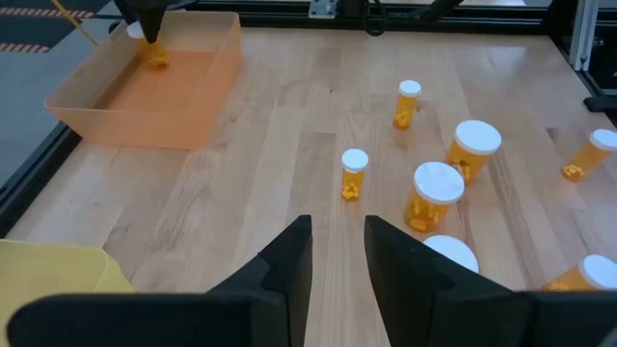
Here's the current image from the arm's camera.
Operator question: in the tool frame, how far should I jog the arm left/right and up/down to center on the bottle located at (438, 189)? 10.3cm right and 5.1cm down
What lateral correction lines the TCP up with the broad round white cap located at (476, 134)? 16.0cm right
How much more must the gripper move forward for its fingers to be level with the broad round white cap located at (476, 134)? 22.1cm
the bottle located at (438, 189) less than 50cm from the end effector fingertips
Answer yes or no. Yes
